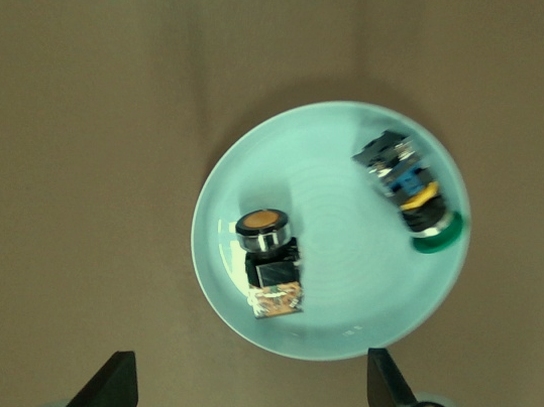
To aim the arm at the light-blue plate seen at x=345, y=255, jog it 6 cm to the right and 2 cm up.
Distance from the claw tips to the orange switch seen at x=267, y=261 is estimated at 9 cm.
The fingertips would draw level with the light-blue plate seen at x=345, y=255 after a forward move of 12 cm.
